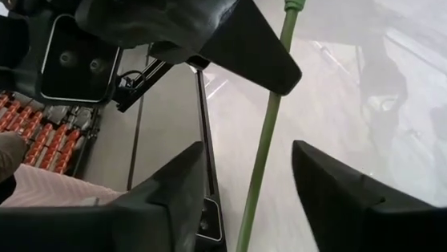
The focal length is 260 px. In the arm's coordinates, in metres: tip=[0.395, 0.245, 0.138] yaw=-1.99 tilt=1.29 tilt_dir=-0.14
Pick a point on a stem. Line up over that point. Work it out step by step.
Stem: pixel (269, 124)
Where the gripper would land: (376, 242)
Gap right in the picture ~ 0.017 m (measured in the arm's xy plane; from this camera angle, the point appears left of the landing spot)
Gap up in the picture ~ 0.002 m
Picture right, in the arm's axes = (cos(yaw), sin(yaw)) = (cos(-1.99), sin(-1.99)) = (-0.407, -0.913)
Picture up, in the arm's axes = (-sin(yaw), cos(yaw)) = (0.913, -0.407)
Move = gap right * picture right + gap up * picture up = 0.017 * (-0.407, -0.913) + 0.002 * (0.913, -0.407) = (-0.005, -0.016) m
New position = tip + move = (0.395, 0.245) + (-0.005, -0.016) = (0.390, 0.229) m
Distance to move = sqrt((-0.005)**2 + (-0.016)**2) = 0.017 m
Lined up already (within 0.02 m)? 0.017 < 0.02, so yes
